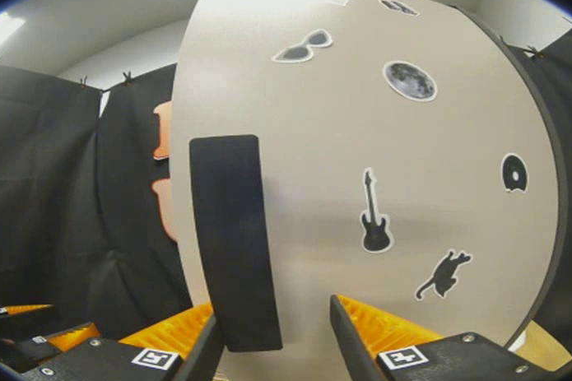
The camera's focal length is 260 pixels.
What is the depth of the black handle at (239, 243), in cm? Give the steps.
True span ≈ 3.2 cm
Edge pixels: (199, 248), (267, 241)
Span in pixels = √((267 - 199)² + (248 - 241)²) = 68 px
Distance from the camera = focal length · true span / span in pixels = 260 · 3.2 / 68 = 12.2 cm
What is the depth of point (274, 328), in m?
0.120
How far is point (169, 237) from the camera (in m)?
0.906
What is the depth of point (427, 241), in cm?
15.1
